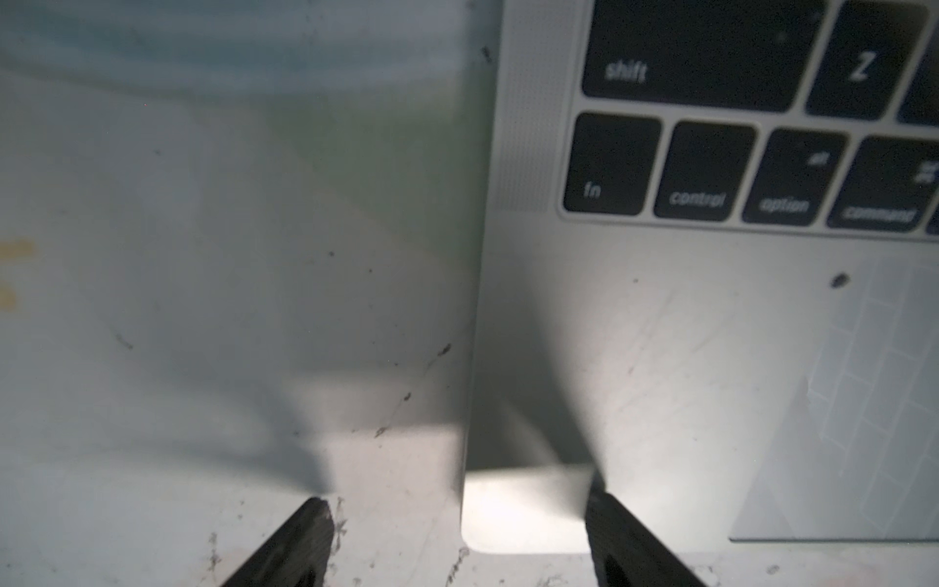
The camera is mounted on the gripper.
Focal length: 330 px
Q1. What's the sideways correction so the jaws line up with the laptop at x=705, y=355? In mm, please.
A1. Right 60 millimeters

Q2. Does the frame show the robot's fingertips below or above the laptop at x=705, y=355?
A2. Below

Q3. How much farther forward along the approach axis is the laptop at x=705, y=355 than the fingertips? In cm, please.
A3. 0.5 centimeters

